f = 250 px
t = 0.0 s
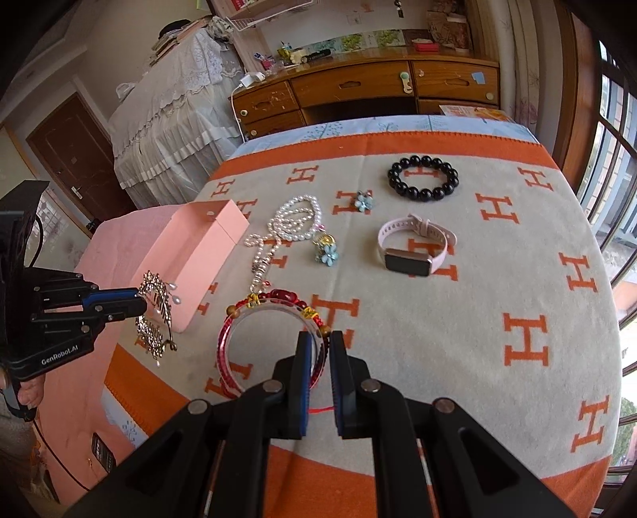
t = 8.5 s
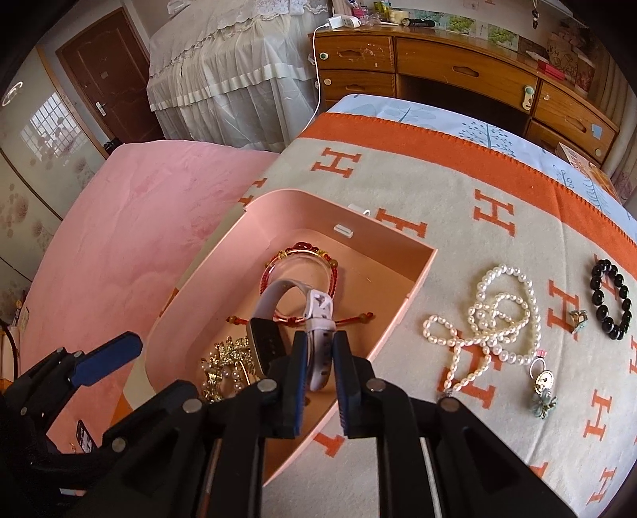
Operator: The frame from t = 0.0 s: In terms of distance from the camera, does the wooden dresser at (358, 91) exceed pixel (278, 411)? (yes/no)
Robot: yes
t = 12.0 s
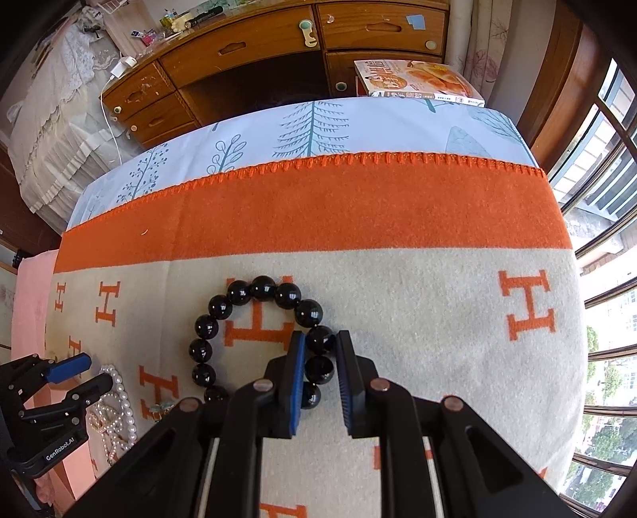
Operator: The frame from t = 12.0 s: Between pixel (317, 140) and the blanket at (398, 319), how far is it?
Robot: Straight-line distance, the blanket at (398, 319) to pixel (317, 140): 14.9 cm.
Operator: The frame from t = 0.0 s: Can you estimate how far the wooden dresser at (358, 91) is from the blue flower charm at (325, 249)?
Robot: The real-world distance between the blue flower charm at (325, 249) and the wooden dresser at (358, 91) is approximately 86.9 cm.
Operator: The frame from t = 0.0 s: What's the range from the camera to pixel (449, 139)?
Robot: From the lens, pixel (449, 139) is about 30.0 cm away.
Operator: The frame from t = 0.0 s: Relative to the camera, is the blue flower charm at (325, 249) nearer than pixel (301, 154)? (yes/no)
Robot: yes
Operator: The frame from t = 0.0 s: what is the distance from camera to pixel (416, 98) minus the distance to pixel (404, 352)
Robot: The depth of pixel (416, 98) exceeds that of pixel (404, 352) by 51.4 cm.
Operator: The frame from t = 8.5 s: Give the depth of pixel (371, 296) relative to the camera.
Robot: Relative to the camera, pixel (371, 296) sits at a depth of 17.0 cm.
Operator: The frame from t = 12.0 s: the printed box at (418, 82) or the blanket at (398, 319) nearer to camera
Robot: Of the printed box at (418, 82) and the blanket at (398, 319), the shallower in depth is the blanket.
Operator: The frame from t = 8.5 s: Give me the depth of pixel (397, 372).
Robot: Looking through the camera, pixel (397, 372) is about 14.5 cm away.
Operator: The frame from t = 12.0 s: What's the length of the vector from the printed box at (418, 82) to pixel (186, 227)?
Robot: Going straight from the printed box at (418, 82) to pixel (186, 227) covers 47.0 cm.
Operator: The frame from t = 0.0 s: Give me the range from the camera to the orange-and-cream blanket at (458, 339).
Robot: The camera sees the orange-and-cream blanket at (458, 339) at a depth of 16.3 cm.
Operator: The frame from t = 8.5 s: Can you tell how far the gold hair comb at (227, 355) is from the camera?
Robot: From the lens, the gold hair comb at (227, 355) is about 16.5 cm away.
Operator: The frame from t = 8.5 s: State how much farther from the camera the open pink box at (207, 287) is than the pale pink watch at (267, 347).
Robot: The depth gap between the pale pink watch at (267, 347) and the farther open pink box at (207, 287) is 3.1 cm.
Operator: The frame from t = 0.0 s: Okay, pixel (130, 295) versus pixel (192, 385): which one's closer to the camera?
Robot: Pixel (130, 295) and pixel (192, 385) differ in depth, and the closer of them is pixel (130, 295).
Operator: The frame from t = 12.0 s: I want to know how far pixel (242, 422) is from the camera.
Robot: Pixel (242, 422) is at a depth of 6.0 cm.
